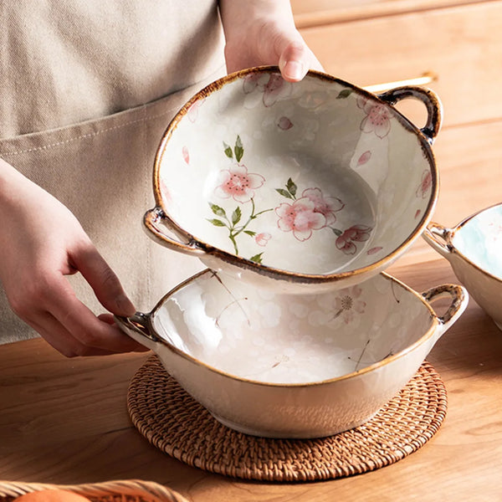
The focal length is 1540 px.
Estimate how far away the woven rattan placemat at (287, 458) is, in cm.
103.8
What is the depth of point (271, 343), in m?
1.108
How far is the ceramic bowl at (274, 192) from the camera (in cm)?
112.7
